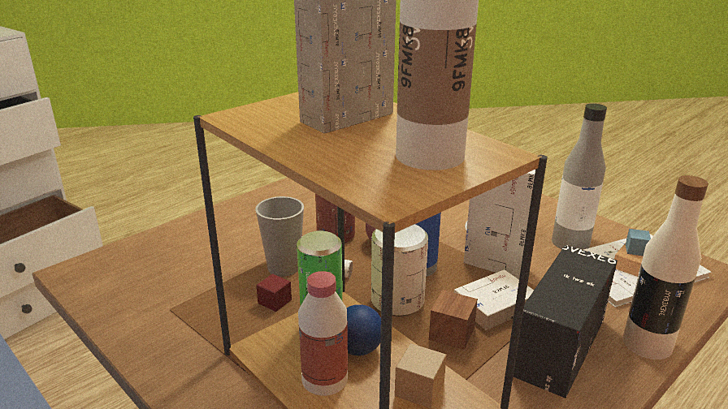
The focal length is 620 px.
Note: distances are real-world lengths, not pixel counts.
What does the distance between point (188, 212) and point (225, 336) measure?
184.3 cm

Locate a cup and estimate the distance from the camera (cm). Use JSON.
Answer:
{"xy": [280, 233], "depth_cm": 87.7}

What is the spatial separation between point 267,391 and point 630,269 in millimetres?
550

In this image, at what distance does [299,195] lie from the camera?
1.156m

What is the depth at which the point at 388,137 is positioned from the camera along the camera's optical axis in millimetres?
580

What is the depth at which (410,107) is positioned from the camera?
1.640 feet

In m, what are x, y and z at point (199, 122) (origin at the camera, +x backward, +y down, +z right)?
(-0.627, -0.082, -0.166)

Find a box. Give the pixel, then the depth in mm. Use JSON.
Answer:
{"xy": [494, 298], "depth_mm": 835}

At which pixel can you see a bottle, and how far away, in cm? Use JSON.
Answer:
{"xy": [323, 337], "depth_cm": 66.0}

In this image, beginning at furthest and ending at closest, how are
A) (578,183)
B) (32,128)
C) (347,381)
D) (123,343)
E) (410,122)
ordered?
1. (32,128)
2. (578,183)
3. (123,343)
4. (347,381)
5. (410,122)

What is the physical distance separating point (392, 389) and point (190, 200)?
6.746 ft

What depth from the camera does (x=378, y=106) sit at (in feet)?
2.031

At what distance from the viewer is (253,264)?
95.1 cm

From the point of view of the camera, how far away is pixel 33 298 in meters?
1.851

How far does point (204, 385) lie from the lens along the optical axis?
0.727 meters

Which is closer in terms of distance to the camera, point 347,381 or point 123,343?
point 347,381

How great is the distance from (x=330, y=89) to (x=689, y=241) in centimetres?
44.3

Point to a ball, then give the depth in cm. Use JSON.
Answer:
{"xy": [362, 329], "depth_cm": 72.4}

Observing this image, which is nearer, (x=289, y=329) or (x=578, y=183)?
(x=289, y=329)

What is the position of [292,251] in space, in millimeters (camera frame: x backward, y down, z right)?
(-903, 69, -103)

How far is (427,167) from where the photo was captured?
0.517 m
